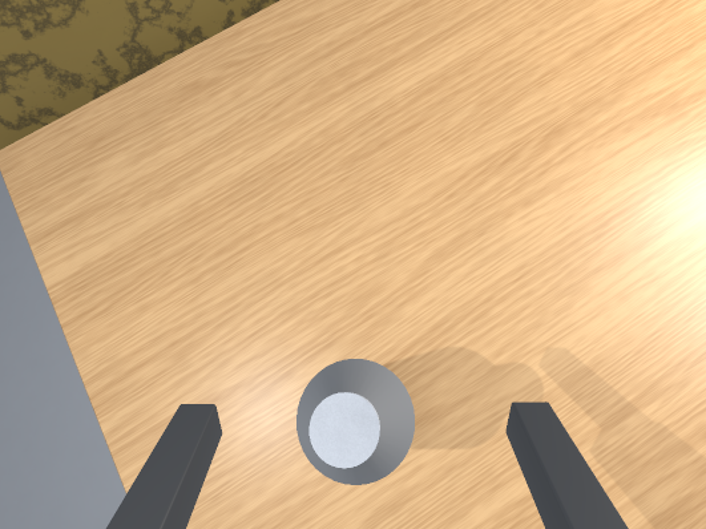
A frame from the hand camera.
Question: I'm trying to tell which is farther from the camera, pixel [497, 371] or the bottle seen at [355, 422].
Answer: Pixel [497, 371]

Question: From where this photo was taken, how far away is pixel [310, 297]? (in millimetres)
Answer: 404 mm

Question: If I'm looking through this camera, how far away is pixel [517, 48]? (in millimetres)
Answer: 478 mm

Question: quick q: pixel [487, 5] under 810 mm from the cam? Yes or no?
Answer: Yes

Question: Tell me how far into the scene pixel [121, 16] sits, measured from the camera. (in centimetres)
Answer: 46.7 cm

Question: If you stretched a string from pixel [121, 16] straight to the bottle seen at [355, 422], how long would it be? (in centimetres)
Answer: 53.4 cm

